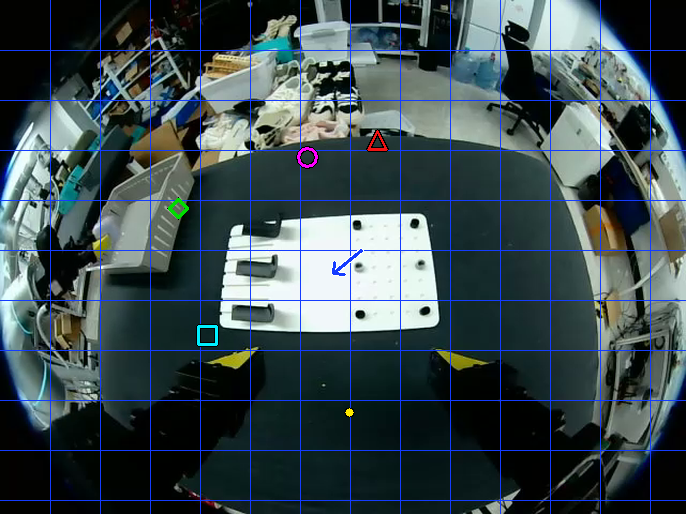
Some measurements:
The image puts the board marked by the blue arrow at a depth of 293 millimetres.
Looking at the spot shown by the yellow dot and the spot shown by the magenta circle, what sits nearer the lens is the spot shown by the yellow dot.
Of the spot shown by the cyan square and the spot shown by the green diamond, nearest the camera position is the spot shown by the cyan square.
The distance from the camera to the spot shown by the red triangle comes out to 375 millimetres.
